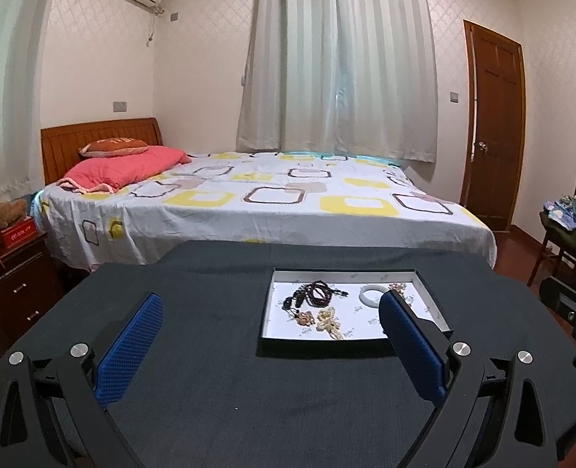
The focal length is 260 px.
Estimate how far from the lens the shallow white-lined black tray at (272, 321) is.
Somewhere near 0.46 metres.
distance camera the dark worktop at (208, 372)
Close to 0.34 metres.
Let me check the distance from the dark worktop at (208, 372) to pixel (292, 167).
Around 1.38 metres.
